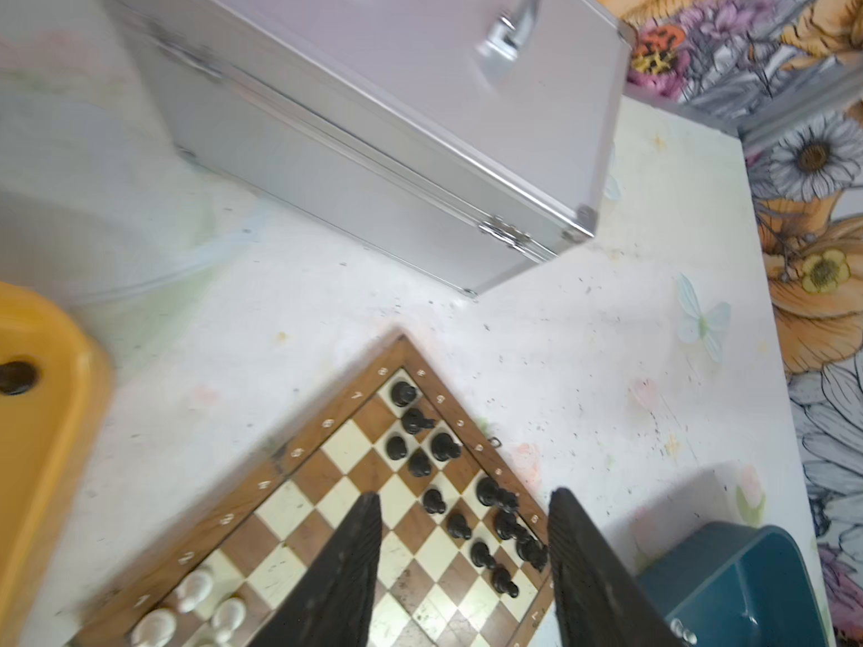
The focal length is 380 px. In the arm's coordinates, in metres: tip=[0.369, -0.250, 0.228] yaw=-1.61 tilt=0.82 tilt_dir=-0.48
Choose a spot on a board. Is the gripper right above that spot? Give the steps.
Board: at (259, 538)
Going straight down, the gripper lands at: (349, 444)
Gap right in the image ≈ -0.051 m
Gap up in the image ≈ -0.050 m
Image right, in the arm's axes = (cos(yaw), sin(yaw)) = (cos(-1.61), sin(-1.61)) = (-0.039, -0.999)
Image up, in the arm's axes = (-sin(yaw), cos(yaw)) = (0.999, -0.039)
Move = gap right × image right + gap up × image up = -0.051 × (-0.039, -0.999) + (-0.050) × (0.999, -0.039) = (-0.048, 0.053) m
New position = tip + move = (0.369, -0.250) + (-0.048, 0.053) = (0.321, -0.197) m
Length of the move = √((-0.048)² + 0.053²) = 0.072 m
Lined up (within 0.02 m)? 0.072 ≥ 0.02, so no
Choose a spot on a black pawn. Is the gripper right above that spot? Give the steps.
Black pawn: at (445, 447)
Going straight down, the gripper lands at: (349, 444)
Gap right in the image ≈ 0.070 m
Gap up in the image ≈ -0.004 m
Image right, in the arm's axes = (cos(yaw), sin(yaw)) = (cos(-1.61), sin(-1.61)) = (-0.039, -0.999)
Image up, in the arm's axes = (-sin(yaw), cos(yaw)) = (0.999, -0.039)
Move = gap right × image right + gap up × image up = 0.070 × (-0.039, -0.999) + (-0.004) × (0.999, -0.039) = (-0.007, -0.070) m
New position = tip + move = (0.369, -0.250) + (-0.007, -0.070) = (0.362, -0.320) m
Length of the move = √((-0.007)² + (-0.070)²) = 0.070 m
Lined up (within 0.02 m)? 0.070 ≥ 0.02, so no
